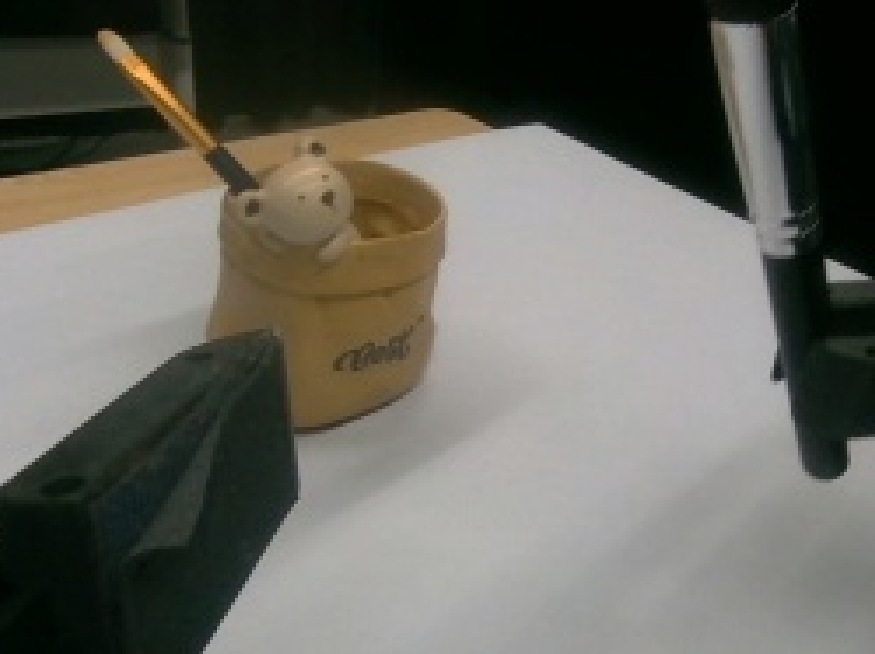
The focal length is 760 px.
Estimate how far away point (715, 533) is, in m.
0.28
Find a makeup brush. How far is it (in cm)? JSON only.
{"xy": [134, 64], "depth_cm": 23.0}
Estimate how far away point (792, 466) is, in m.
0.32
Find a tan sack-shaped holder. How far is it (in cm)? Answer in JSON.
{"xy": [348, 316], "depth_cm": 25.6}
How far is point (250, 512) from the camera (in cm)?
8.2
